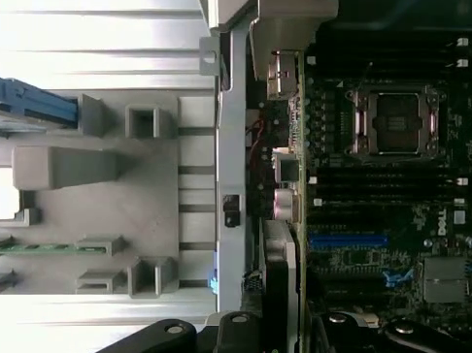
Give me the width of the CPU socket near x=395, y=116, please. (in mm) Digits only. 84
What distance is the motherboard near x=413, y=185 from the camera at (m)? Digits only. 0.381
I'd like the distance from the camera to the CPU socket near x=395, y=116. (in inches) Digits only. 14.9
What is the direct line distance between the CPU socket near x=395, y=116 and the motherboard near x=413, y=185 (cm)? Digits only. 7.1
